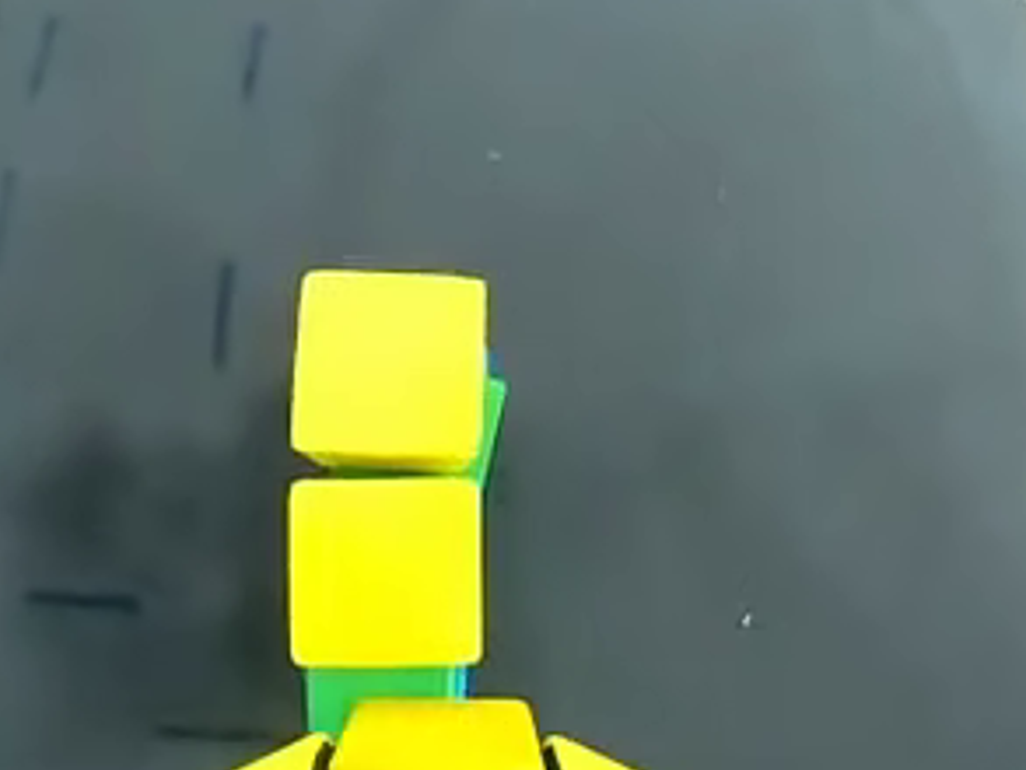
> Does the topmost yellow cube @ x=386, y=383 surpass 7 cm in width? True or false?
false
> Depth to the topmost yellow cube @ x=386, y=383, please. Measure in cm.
11.9 cm
